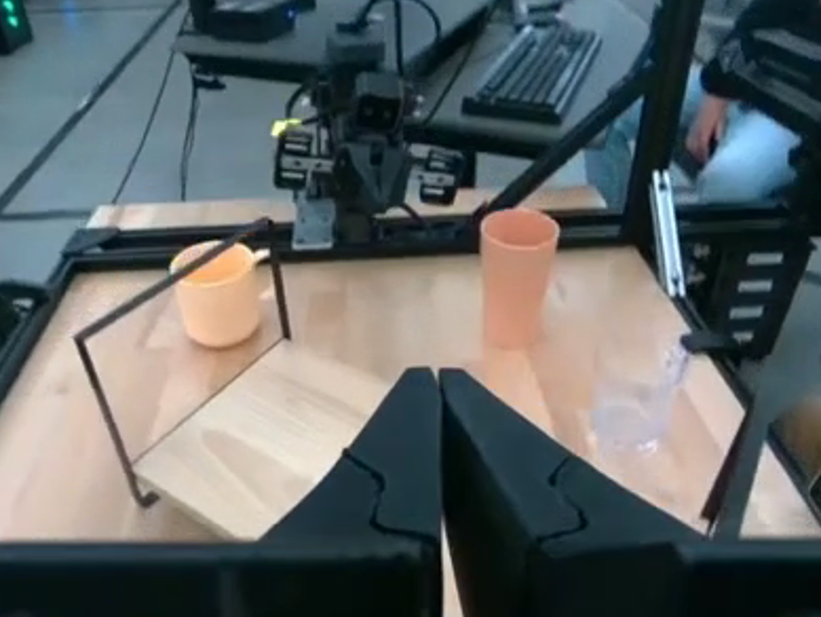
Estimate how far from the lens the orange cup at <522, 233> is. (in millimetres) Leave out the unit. 697
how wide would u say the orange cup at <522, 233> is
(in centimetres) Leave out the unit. 6.6
